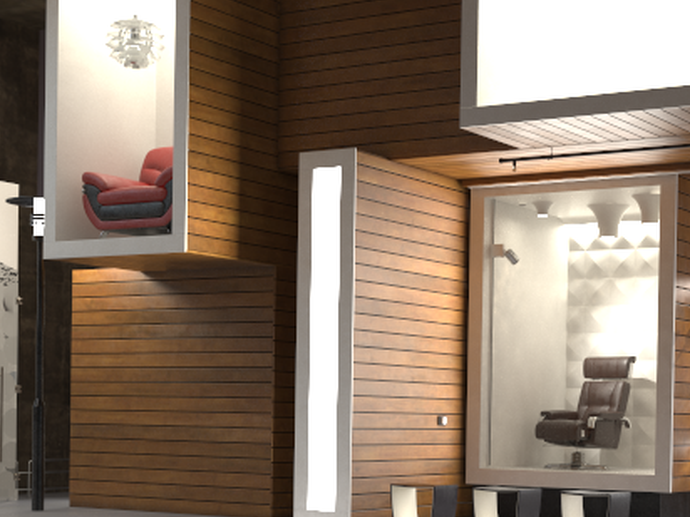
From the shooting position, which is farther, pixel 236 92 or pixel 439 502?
pixel 236 92

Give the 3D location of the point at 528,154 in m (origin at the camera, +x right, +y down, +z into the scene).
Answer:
(1.49, -0.84, 12.11)

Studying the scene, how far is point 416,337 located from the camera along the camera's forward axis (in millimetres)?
12804

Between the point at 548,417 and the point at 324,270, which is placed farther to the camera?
the point at 548,417

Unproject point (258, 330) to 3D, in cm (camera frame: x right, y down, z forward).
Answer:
(-75, 64, 1324)

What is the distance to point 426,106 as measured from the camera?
12.5 m

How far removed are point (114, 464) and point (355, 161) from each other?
401 cm

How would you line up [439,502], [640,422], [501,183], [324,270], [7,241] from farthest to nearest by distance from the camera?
[7,241]
[640,422]
[501,183]
[324,270]
[439,502]

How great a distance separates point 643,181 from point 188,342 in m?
4.35

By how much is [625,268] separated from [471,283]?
1.85 meters

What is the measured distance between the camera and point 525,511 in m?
11.0

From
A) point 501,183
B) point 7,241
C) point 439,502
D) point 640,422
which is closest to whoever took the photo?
point 439,502

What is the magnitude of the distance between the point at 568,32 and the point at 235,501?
4.97 meters

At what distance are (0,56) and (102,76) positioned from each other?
130 inches

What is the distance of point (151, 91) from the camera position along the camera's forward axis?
46.6 ft

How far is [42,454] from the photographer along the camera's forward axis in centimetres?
1379

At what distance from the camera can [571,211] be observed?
1423cm

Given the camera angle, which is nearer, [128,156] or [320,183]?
[320,183]

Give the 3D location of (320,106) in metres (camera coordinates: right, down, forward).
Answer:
(-0.19, -1.29, 13.06)

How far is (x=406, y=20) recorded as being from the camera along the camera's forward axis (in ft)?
41.4

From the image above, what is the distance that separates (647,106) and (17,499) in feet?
27.4

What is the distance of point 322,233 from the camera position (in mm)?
12317

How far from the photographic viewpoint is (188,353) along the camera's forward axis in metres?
13.7
